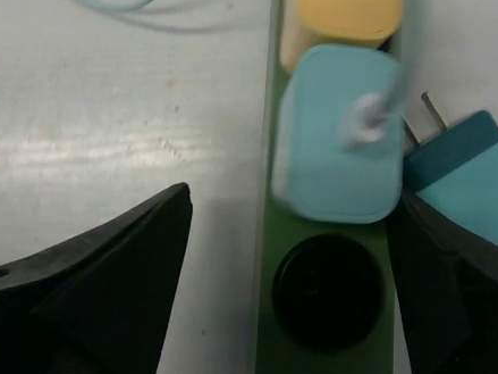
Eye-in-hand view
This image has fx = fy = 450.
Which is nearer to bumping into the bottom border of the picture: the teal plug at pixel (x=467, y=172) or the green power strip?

the green power strip

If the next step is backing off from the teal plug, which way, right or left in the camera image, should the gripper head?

left

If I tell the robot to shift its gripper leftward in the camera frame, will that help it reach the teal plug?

no

